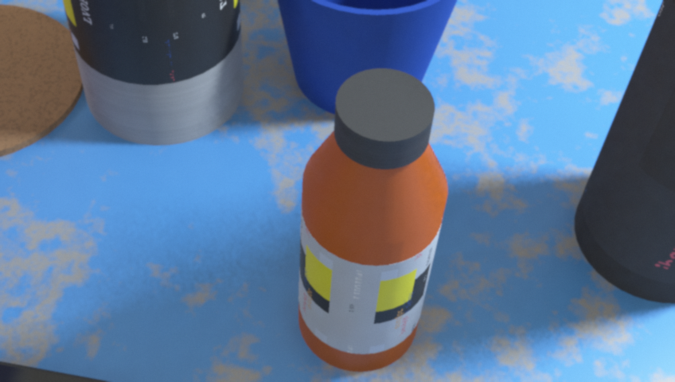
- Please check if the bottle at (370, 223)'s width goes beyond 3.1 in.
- no
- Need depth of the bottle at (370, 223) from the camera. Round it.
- 12 in
